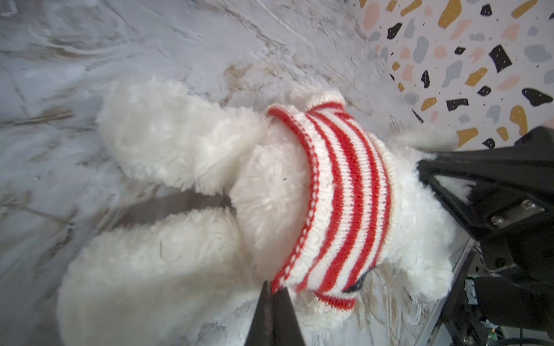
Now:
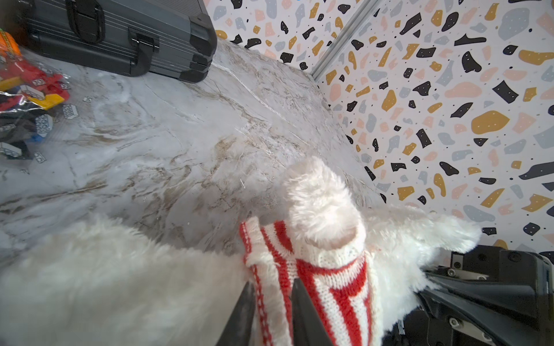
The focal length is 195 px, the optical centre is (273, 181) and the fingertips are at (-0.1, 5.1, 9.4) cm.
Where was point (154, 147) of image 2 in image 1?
[139, 69]
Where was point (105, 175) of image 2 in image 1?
[70, 101]
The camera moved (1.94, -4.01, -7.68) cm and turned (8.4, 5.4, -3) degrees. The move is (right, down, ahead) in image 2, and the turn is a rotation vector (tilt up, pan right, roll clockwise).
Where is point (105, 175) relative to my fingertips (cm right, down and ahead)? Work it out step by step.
In image 1: (70, 101)
Lens distortion: small
With the camera's turn undone = (70, 101) rotated by (-8.4, -5.4, 3) degrees = (45, 115)
Disparity in x = 45 - 105 = -60 px
Pixels from centre = 45 - 273 = -228 px
Depth = (focal length * move right - pixels from centre * move ahead) / disparity = (195 * 1.94 - (-228) * (-7.68)) / (-60) = (378.3 - 1751.04) / (-60) = -1372.74 / (-60) = 22.9 cm
Right of the camera = (x - centre x) * depth / focal length = (105 - 273) * 22.9 / 195 = -19.7 cm
Down from the camera = (y - centre y) * depth / focal length = (175 - 181) * 22.9 / 195 = -0.7 cm
Offset = (right, down, depth) - fingertips = (-19.7, -0.7, 22.9) - (-0.1, 5.1, 9.4) = (-19.6, -5.8, 13.5) cm
Would closing now pinch that exact spot? no
